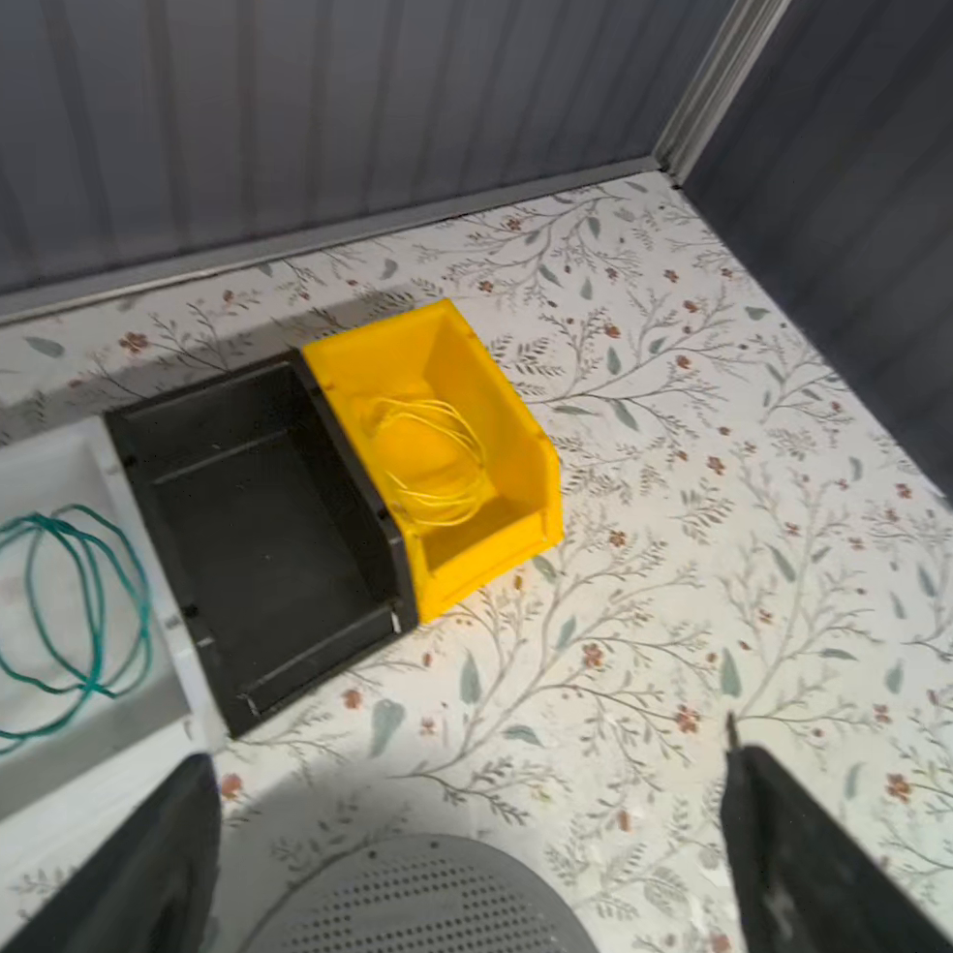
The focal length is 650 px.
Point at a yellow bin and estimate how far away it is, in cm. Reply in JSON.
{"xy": [466, 479], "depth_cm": 49.5}
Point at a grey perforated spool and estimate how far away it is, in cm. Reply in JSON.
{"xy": [427, 915], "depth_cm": 30.3}
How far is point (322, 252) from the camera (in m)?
0.583
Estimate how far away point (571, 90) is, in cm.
66.4
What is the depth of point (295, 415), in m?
0.449
